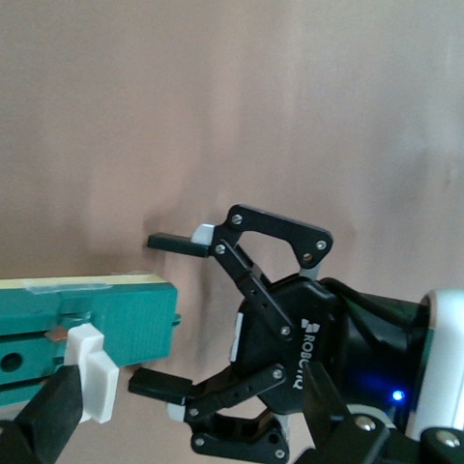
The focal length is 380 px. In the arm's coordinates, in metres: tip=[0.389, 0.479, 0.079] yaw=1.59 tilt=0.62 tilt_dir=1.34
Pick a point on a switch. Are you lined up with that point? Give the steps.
Switch: pixel (51, 333)
Where the gripper would land, going straight down: (140, 321)
Gap right in the image ≈ -0.048 m
Gap up in the image ≈ 0.015 m, ignoring height (the point only appears below the landing spot because of the viewpoint)
Image right, in the arm's axes = (cos(yaw), sin(yaw)) = (cos(1.59), sin(1.59)) = (-0.019, 1.000)
Image up, in the arm's axes = (-sin(yaw), cos(yaw)) = (-1.000, -0.019)
Move = gap right × image right + gap up × image up = -0.048 × (-0.019, 1.000) + 0.015 × (-1.000, -0.019) = (-0.014, -0.048) m
Goal = tip + move = (0.389, 0.479) + (-0.014, -0.048) = (0.375, 0.431) m
Length of the move = √((-0.014)² + (-0.048)²) = 0.050 m
Lined up (within 0.02 m)? 0.050 ≥ 0.02, so no
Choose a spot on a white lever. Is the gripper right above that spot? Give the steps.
White lever: pixel (95, 372)
Where the gripper would land, going straight down: (140, 321)
Gap right in the image ≈ -0.040 m
Gap up in the image ≈ 0.012 m, ignoring height (the point only appears below the landing spot because of the viewpoint)
Image right, in the arm's axes = (cos(yaw), sin(yaw)) = (cos(1.59), sin(1.59)) = (-0.019, 1.000)
Image up, in the arm's axes = (-sin(yaw), cos(yaw)) = (-1.000, -0.019)
Move = gap right × image right + gap up × image up = -0.040 × (-0.019, 1.000) + 0.012 × (-1.000, -0.019) = (-0.011, -0.040) m
Goal = tip + move = (0.389, 0.479) + (-0.011, -0.040) = (0.378, 0.439) m
Length of the move = √((-0.011)² + (-0.040)²) = 0.041 m
Lined up (within 0.02 m)? 0.041 ≥ 0.02, so no
